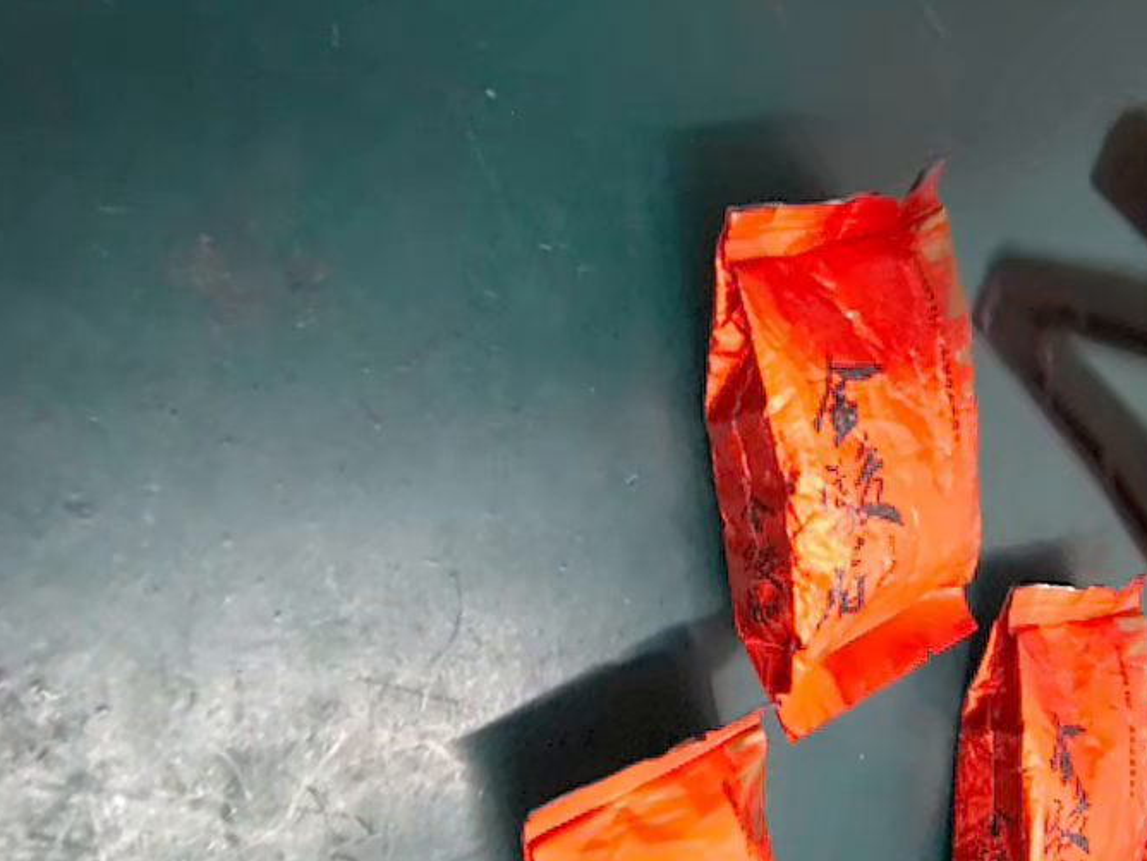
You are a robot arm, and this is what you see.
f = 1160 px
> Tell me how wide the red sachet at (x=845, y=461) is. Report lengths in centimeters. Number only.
5.0
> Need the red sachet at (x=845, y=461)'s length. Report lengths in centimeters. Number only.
9.2
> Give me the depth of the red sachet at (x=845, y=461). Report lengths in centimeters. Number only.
20.1
